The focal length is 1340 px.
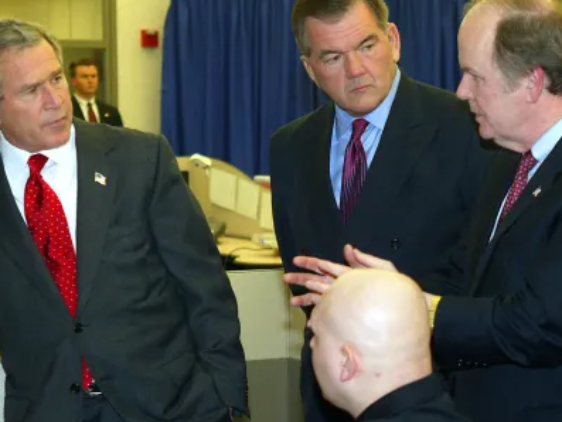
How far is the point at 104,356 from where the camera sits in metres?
2.77

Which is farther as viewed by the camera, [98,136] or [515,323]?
[98,136]

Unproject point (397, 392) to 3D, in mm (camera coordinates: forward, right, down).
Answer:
(1996, 174, 273)

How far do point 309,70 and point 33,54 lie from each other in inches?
27.0

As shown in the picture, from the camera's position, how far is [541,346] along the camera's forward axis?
7.86 ft

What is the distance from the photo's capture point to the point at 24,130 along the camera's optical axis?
2836 mm

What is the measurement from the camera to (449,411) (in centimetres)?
202

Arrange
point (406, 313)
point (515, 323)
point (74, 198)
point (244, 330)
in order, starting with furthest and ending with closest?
point (244, 330)
point (74, 198)
point (515, 323)
point (406, 313)

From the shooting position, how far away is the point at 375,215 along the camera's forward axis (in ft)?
9.95

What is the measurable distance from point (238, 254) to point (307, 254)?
391cm

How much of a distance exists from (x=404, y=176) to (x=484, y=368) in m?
0.62

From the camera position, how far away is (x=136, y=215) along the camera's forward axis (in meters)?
2.87

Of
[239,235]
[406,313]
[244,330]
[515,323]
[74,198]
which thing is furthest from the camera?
[239,235]

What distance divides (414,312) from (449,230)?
1020mm

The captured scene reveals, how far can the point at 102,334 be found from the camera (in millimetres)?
2781

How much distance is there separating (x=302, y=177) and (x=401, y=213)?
0.29 meters

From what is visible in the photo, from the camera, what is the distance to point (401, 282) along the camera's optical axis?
205 centimetres

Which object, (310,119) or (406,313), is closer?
(406,313)

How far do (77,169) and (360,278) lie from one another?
101 cm

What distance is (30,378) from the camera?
2.80 metres

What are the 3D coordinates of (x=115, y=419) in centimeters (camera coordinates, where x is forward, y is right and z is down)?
(281, -35, 44)

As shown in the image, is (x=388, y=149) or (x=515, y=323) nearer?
(x=515, y=323)

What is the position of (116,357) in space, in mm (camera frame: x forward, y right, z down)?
(2776, -342, 305)
